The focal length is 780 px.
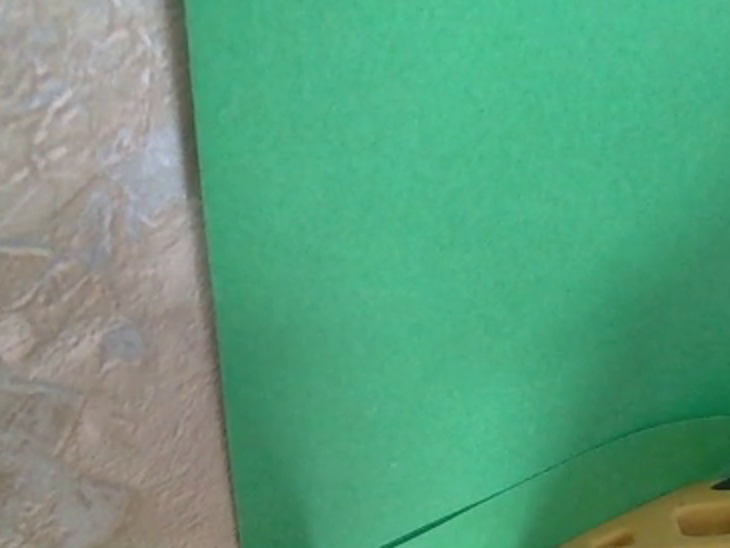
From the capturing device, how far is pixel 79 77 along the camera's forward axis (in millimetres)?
64

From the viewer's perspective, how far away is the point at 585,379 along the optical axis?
0.109 metres

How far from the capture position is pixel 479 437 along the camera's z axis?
0.100m

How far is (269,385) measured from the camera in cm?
8.1

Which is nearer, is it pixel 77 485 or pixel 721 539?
pixel 77 485

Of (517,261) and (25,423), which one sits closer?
(25,423)

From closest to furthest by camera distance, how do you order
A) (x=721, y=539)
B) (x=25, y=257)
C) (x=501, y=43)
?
(x=25, y=257), (x=501, y=43), (x=721, y=539)

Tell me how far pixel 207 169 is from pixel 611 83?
53 mm

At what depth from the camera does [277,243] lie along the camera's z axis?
7.7cm

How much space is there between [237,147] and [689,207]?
69 millimetres

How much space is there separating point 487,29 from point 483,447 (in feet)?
0.166

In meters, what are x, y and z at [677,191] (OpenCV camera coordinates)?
(0.042, -0.011, 0.110)

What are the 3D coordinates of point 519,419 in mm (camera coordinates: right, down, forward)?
(20, 19, 103)

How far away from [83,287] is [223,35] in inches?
1.01

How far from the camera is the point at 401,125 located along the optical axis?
8.2cm

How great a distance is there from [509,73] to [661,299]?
45 millimetres

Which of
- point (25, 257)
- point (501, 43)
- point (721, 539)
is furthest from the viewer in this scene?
point (721, 539)

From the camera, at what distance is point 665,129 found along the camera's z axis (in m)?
0.105

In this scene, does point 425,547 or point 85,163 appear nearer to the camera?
point 85,163

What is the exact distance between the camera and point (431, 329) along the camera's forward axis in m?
0.091

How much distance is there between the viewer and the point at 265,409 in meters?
0.081

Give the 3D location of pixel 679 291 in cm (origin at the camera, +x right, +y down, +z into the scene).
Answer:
(4.5, 0.3, 11.5)

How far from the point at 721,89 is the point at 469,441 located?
0.058 meters
